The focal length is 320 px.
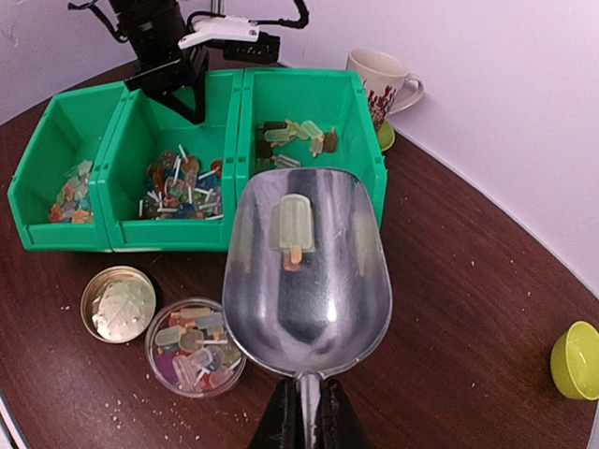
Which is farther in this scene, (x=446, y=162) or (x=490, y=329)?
(x=446, y=162)

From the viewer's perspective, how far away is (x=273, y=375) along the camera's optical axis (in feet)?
0.911

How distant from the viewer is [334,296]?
0.096m

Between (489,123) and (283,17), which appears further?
(283,17)

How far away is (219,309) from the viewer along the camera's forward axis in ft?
0.849

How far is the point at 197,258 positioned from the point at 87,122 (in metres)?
0.222

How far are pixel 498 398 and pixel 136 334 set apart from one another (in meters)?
0.407

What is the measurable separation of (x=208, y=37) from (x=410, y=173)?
0.366 m

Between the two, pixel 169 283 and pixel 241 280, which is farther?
pixel 169 283

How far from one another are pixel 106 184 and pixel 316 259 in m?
0.216

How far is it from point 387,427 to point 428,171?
39.8 centimetres

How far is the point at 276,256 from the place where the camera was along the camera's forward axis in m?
0.102

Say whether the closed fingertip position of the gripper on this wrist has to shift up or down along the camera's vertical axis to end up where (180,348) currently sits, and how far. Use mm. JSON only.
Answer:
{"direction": "down", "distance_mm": 49}

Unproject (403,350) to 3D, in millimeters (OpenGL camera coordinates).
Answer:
(108, -138, -313)

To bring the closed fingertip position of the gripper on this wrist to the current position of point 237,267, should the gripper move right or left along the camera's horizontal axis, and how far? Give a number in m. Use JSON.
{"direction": "left", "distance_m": 0.024}

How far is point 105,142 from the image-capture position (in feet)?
0.813

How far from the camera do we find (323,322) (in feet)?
0.303

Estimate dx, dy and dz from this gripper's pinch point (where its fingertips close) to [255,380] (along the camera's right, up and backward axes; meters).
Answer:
(-0.048, -0.094, -0.180)

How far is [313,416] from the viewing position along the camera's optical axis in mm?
72

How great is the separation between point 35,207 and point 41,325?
0.127m

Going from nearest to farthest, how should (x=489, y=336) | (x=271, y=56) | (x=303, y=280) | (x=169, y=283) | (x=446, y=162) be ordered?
(x=303, y=280), (x=271, y=56), (x=169, y=283), (x=489, y=336), (x=446, y=162)

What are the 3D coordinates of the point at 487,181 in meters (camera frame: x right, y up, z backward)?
(0.328, 0.073, -0.503)

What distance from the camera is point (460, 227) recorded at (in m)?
0.439

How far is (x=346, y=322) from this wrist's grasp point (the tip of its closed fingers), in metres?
0.027

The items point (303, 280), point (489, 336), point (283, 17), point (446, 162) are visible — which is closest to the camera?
point (303, 280)

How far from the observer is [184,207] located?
29.6 cm

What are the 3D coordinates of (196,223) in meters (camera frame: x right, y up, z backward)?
(-0.090, -0.001, -0.255)
